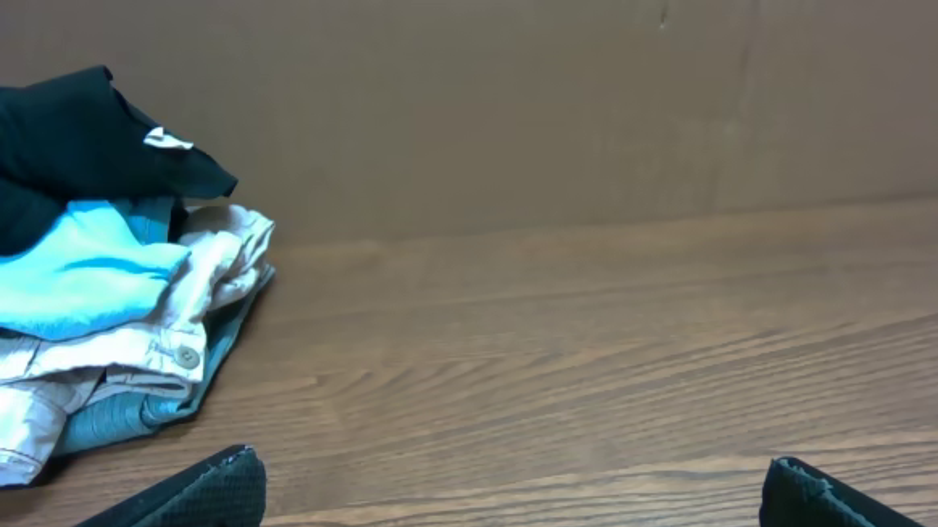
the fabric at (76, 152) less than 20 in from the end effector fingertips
Yes.

